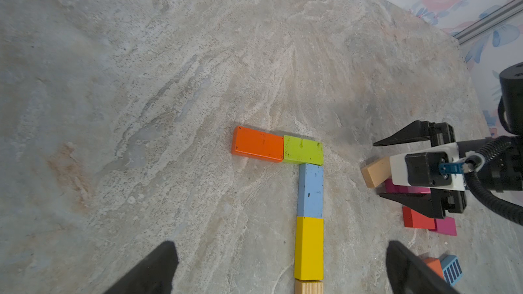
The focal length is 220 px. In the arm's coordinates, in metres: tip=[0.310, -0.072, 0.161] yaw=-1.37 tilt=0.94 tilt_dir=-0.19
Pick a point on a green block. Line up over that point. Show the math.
Green block: pixel (303, 150)
Spot straight below the gripper: (211, 231)
Error right in the picture ≈ 0.102 m
Error up in the picture ≈ 0.087 m
Picture right, in the arm's axes = (cos(yaw), sin(yaw)) = (cos(-1.37), sin(-1.37)) = (0.199, -0.980)
Picture up, in the arm's axes = (-sin(yaw), cos(yaw)) = (0.980, 0.199)
Move = error right × picture right + error up × picture up = 0.102 × (0.199, -0.980) + 0.087 × (0.980, 0.199) = (0.106, -0.083) m
Target = tip + move = (0.310, -0.072) + (0.106, -0.083) = (0.416, -0.155) m
Distance to move = √(0.106² + (-0.083)²) = 0.135 m
Lined up before the move (within 0.02 m)? 0.135 ≥ 0.02, so no
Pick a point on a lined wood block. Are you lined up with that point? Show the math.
Lined wood block: pixel (309, 290)
Spot straight below the gripper: (211, 231)
Error right in the picture ≈ 0.108 m
Error up in the picture ≈ -0.057 m
Picture right, in the arm's axes = (cos(yaw), sin(yaw)) = (cos(-1.37), sin(-1.37)) = (0.199, -0.980)
Picture up, in the arm's axes = (-sin(yaw), cos(yaw)) = (0.980, 0.199)
Move = error right × picture right + error up × picture up = 0.108 × (0.199, -0.980) + (-0.057) × (0.980, 0.199) = (-0.034, -0.117) m
Target = tip + move = (0.310, -0.072) + (-0.034, -0.117) = (0.276, -0.189) m
Distance to move = √((-0.034)² + (-0.117)²) = 0.122 m
Lined up (within 0.02 m)? 0.122 ≥ 0.02, so no
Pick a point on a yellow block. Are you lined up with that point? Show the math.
Yellow block: pixel (309, 226)
Spot straight below the gripper: (211, 231)
Error right in the picture ≈ 0.110 m
Error up in the picture ≈ 0.002 m
Picture right, in the arm's axes = (cos(yaw), sin(yaw)) = (cos(-1.37), sin(-1.37)) = (0.199, -0.980)
Picture up, in the arm's axes = (-sin(yaw), cos(yaw)) = (0.980, 0.199)
Move = error right × picture right + error up × picture up = 0.110 × (0.199, -0.980) + 0.002 × (0.980, 0.199) = (0.024, -0.107) m
Target = tip + move = (0.310, -0.072) + (0.024, -0.107) = (0.334, -0.179) m
Distance to move = √(0.024² + (-0.107)²) = 0.110 m
Lined up (within 0.02 m)? 0.110 ≥ 0.02, so no
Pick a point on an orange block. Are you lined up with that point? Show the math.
Orange block: pixel (257, 144)
Spot straight below the gripper: (211, 231)
Error right in the picture ≈ 0.040 m
Error up in the picture ≈ 0.086 m
Picture right, in the arm's axes = (cos(yaw), sin(yaw)) = (cos(-1.37), sin(-1.37)) = (0.199, -0.980)
Picture up, in the arm's axes = (-sin(yaw), cos(yaw)) = (0.980, 0.199)
Move = error right × picture right + error up × picture up = 0.040 × (0.199, -0.980) + 0.086 × (0.980, 0.199) = (0.092, -0.022) m
Target = tip + move = (0.310, -0.072) + (0.092, -0.022) = (0.402, -0.094) m
Distance to move = √(0.092² + (-0.022)²) = 0.095 m
Lined up (within 0.02 m)? 0.095 ≥ 0.02, so no
